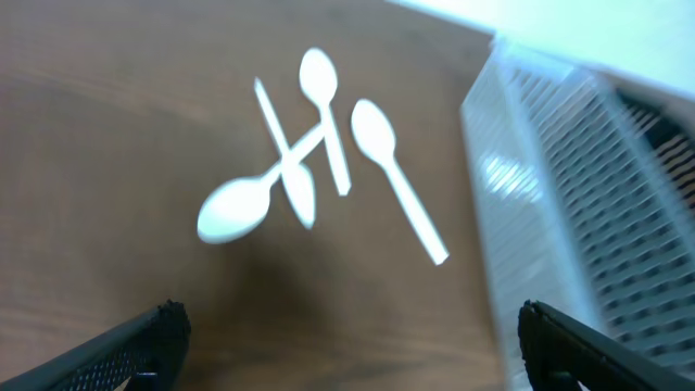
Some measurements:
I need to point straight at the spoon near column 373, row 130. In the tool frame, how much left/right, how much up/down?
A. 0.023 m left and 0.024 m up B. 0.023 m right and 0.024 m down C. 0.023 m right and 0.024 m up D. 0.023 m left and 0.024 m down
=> B.
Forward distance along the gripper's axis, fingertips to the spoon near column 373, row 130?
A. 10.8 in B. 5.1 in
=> A.
